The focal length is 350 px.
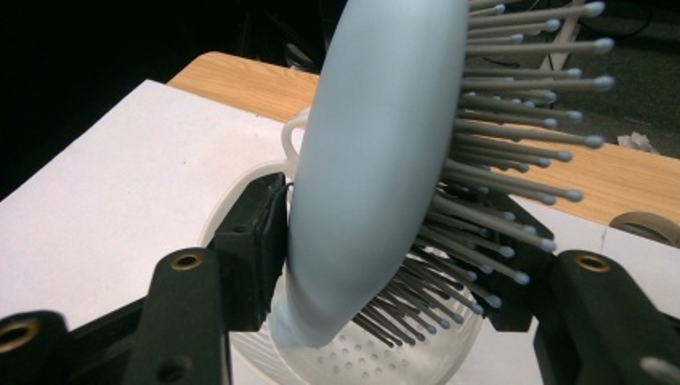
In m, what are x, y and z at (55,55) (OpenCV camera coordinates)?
(-0.722, -0.348, 0.880)

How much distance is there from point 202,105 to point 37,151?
2.634 ft

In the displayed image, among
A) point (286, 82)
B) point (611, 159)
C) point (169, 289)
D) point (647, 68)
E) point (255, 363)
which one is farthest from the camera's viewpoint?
point (647, 68)

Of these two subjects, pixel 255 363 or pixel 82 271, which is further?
pixel 82 271

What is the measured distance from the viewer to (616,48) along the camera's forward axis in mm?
1297

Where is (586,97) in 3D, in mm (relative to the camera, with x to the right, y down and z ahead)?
(844, -325, 1182)

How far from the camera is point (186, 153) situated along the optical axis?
0.36 meters

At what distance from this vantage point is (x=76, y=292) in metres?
0.28

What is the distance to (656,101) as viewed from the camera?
1.12m

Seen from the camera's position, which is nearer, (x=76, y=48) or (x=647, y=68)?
(x=76, y=48)

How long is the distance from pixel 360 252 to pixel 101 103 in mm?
1207

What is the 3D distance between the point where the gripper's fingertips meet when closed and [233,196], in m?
0.10

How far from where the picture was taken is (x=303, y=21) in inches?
52.46

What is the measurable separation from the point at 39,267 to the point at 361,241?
1.191 feet

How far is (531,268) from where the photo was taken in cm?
7.8

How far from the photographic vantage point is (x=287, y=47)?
4.624 feet

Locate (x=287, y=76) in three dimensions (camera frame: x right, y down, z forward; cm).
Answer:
(-6.5, -14.7, 44.1)

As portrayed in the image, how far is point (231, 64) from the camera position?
0.48 meters

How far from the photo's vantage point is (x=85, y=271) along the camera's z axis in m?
0.29

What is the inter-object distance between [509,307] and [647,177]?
0.28 m

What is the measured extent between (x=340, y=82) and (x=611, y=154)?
0.32 m

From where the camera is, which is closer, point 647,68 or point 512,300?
point 512,300

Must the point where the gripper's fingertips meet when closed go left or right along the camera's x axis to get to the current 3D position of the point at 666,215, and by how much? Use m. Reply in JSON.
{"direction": "right", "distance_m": 0.228}

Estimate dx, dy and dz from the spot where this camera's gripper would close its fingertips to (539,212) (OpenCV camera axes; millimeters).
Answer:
(135, 8, 137)

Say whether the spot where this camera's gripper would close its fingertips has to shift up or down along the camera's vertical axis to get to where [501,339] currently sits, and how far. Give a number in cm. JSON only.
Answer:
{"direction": "down", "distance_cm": 8.1}

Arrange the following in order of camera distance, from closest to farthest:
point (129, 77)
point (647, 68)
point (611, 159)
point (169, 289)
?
point (169, 289) < point (611, 159) < point (129, 77) < point (647, 68)

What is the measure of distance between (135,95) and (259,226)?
44.8cm
